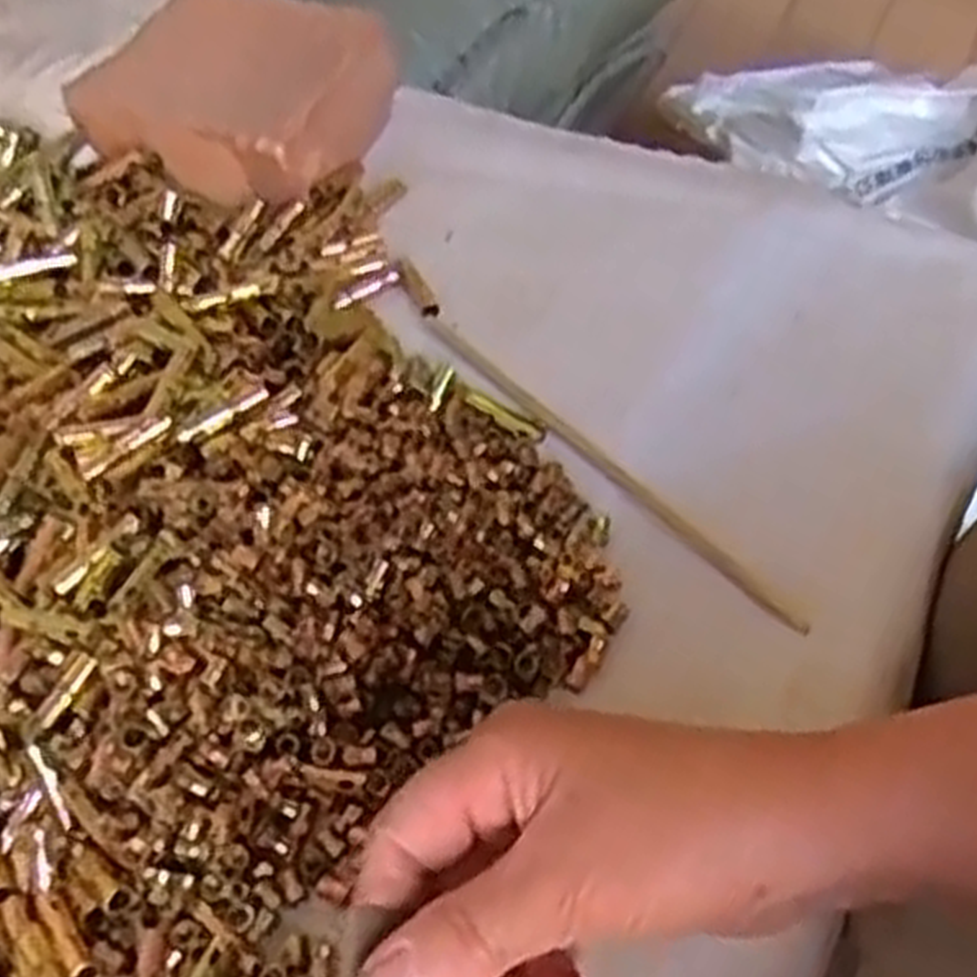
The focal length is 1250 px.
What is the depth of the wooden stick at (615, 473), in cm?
51.6
